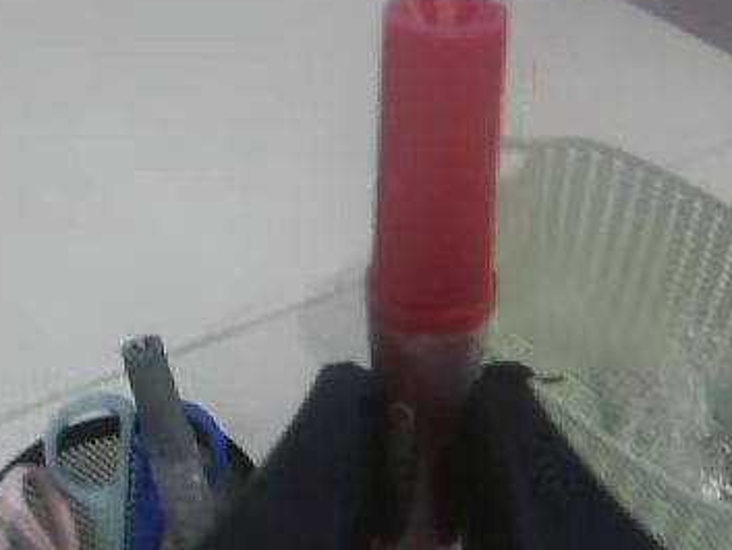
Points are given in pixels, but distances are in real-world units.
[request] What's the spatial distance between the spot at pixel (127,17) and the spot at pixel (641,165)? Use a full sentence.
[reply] The Euclidean distance from the spot at pixel (127,17) to the spot at pixel (641,165) measures 461 millimeters.
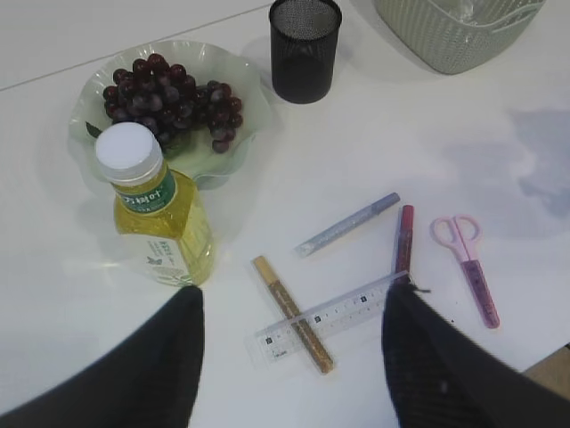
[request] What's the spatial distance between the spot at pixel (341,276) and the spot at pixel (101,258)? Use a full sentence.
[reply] The Euclidean distance from the spot at pixel (341,276) to the spot at pixel (101,258) measures 253 millimeters.
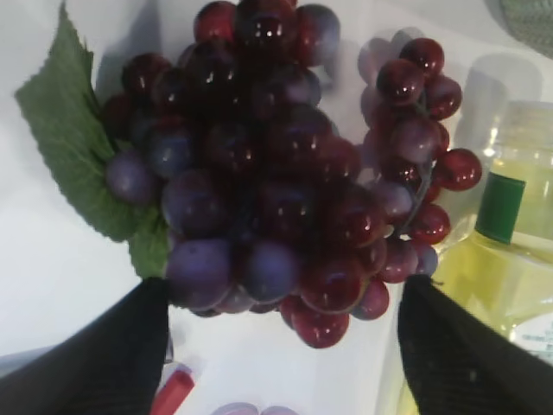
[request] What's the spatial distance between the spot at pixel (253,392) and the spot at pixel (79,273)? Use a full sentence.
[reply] The Euclidean distance from the spot at pixel (253,392) to the spot at pixel (79,273) measures 105 millimeters.
